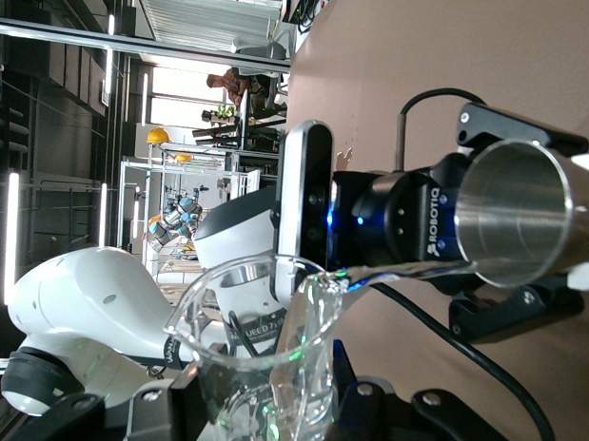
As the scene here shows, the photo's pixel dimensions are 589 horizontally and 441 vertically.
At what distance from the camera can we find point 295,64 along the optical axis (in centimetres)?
135.2

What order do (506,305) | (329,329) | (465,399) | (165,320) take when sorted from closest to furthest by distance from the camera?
(329,329), (506,305), (465,399), (165,320)

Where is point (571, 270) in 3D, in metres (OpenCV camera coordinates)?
(0.112, 0.020, 0.146)

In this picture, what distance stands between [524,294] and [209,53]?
140.6 cm

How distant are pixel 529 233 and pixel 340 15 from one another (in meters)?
0.831

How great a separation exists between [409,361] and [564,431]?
0.223 meters

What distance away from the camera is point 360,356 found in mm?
645

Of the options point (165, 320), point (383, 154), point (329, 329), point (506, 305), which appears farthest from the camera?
point (383, 154)

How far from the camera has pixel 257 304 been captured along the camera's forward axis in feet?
0.528

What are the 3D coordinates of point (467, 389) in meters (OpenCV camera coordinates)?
(0.181, 0.177, 0.378)

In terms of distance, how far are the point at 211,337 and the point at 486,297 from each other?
19.5 centimetres

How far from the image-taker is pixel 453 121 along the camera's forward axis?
43.2 cm

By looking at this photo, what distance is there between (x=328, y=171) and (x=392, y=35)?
49.6cm

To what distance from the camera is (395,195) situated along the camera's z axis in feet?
0.647

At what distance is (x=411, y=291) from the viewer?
1.626 ft

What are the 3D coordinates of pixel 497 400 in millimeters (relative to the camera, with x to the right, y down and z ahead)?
(191, 170, 340)

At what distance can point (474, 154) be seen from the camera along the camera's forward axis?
0.643 feet

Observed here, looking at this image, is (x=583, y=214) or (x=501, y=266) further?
(x=501, y=266)

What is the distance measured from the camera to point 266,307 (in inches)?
6.40

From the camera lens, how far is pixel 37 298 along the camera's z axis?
0.491 meters

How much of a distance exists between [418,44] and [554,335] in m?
0.416

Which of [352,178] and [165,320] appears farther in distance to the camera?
[165,320]
